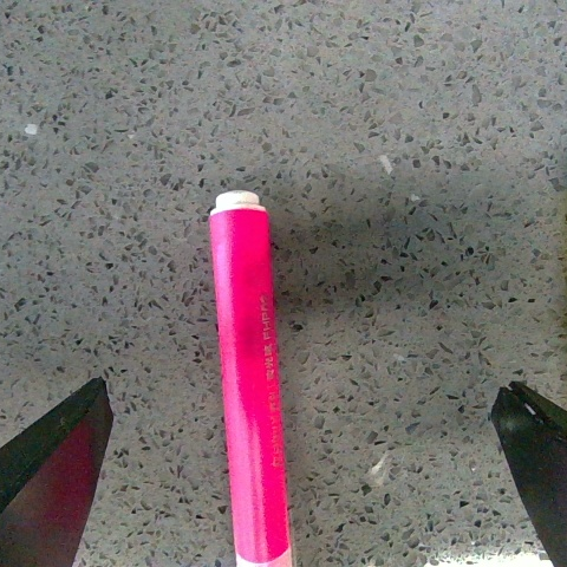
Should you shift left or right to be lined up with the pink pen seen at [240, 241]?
left
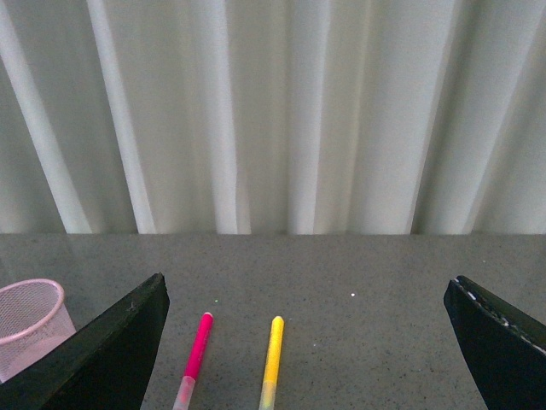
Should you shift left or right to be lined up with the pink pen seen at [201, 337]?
left
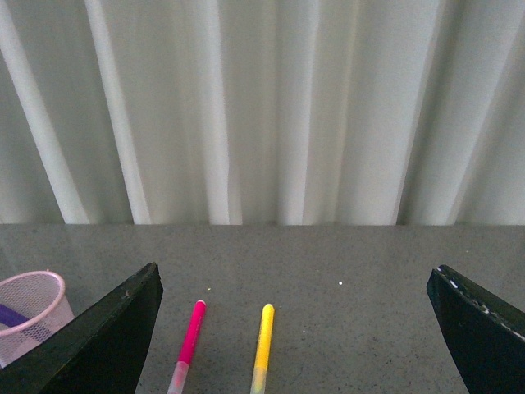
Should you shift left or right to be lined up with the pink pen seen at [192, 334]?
left
